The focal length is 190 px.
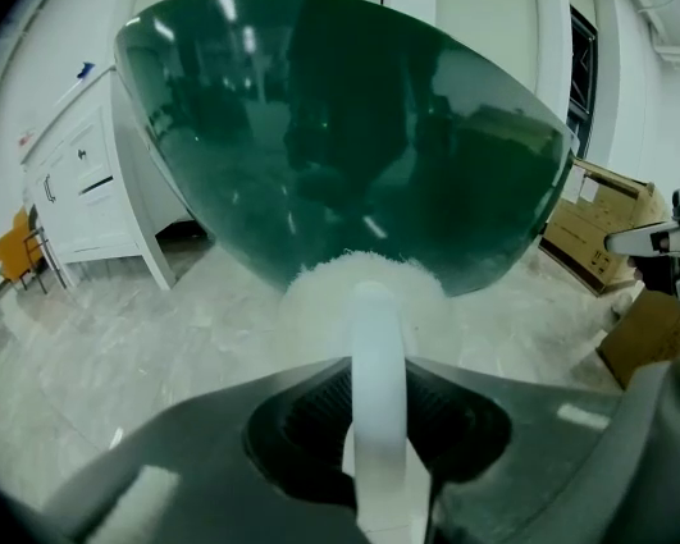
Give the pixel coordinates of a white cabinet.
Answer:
(86,188)

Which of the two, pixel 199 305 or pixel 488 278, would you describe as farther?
pixel 199 305

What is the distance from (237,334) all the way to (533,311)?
0.85m

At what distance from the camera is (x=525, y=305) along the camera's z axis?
450mm

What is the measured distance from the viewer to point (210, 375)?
0.37m

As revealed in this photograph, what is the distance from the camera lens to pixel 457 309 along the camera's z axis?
478 millimetres

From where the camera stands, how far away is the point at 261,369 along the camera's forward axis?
0.38 meters

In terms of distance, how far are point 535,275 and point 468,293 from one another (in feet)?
1.35

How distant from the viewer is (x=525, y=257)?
2.208ft

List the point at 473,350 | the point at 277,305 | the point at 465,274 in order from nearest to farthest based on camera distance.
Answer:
1. the point at 473,350
2. the point at 465,274
3. the point at 277,305

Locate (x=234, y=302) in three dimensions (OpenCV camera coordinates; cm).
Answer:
(-31.0, 9.1, 54.8)

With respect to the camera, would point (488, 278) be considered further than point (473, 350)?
Yes

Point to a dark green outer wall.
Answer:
[342, 137]

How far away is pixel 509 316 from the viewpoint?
42.8 cm

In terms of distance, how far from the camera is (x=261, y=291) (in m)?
0.58

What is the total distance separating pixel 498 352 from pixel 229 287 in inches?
30.99

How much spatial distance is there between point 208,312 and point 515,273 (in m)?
1.08

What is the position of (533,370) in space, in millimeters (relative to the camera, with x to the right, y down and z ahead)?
(438, 243, 291)

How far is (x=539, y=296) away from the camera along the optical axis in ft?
1.54
